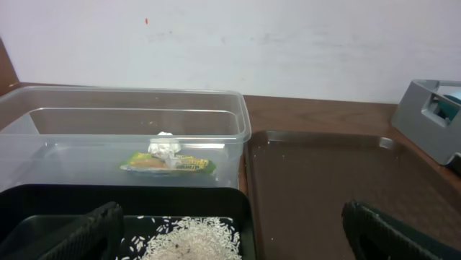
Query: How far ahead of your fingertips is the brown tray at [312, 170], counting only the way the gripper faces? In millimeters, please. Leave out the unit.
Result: 235
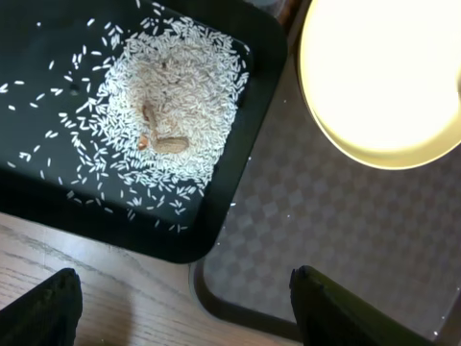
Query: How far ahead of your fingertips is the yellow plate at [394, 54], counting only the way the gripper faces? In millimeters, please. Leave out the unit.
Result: 215
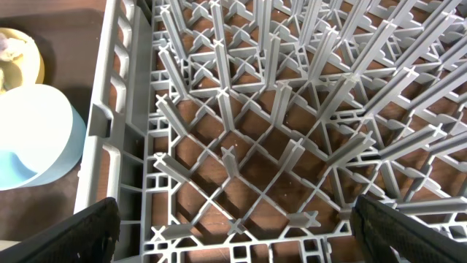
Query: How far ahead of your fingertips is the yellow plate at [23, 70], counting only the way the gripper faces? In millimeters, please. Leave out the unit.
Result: 263
